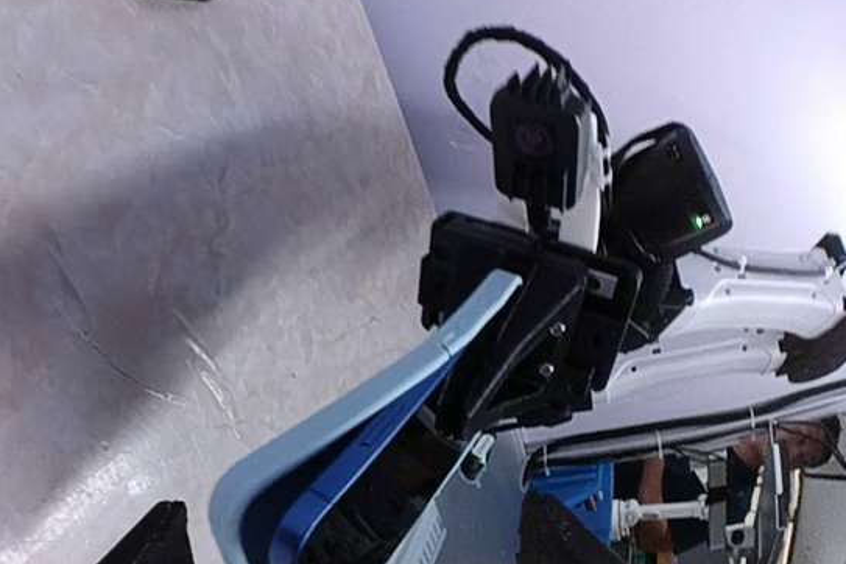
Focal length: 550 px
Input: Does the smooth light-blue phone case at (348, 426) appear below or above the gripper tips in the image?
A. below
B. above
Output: B.
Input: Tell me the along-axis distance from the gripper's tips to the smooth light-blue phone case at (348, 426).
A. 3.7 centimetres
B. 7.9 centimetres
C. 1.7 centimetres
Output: A.
